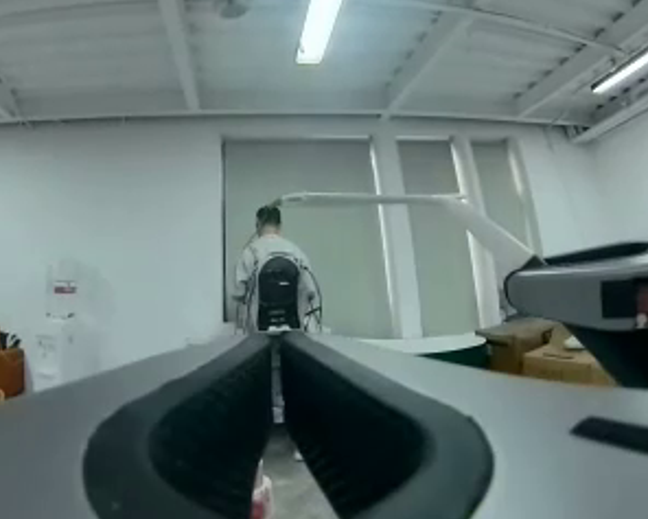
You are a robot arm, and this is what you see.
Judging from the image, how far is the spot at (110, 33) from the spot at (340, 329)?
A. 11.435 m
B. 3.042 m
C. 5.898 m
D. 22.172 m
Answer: B.
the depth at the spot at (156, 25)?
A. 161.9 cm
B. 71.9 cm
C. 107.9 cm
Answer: A.
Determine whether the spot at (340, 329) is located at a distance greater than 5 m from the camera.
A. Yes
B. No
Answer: B.
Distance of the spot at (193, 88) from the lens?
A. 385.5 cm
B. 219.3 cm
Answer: B.
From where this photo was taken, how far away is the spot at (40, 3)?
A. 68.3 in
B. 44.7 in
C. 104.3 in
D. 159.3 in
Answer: B.
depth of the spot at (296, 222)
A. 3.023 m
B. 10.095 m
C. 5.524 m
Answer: A.
